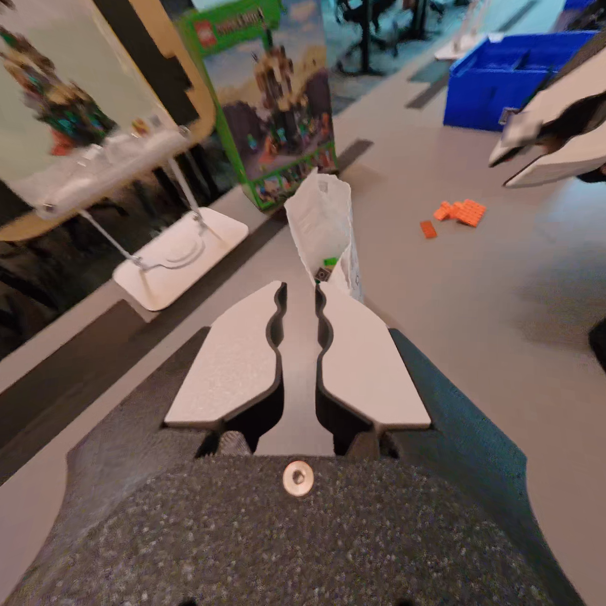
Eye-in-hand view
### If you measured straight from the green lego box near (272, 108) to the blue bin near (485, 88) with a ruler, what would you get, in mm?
428 millimetres

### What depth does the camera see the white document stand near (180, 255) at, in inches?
17.9 inches

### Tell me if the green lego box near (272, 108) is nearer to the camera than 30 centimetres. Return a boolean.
False

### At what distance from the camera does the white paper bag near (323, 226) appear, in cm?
23.3 centimetres

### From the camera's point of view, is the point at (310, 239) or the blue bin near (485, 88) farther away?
The blue bin near (485, 88)

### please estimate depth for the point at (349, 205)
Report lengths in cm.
23.3 centimetres

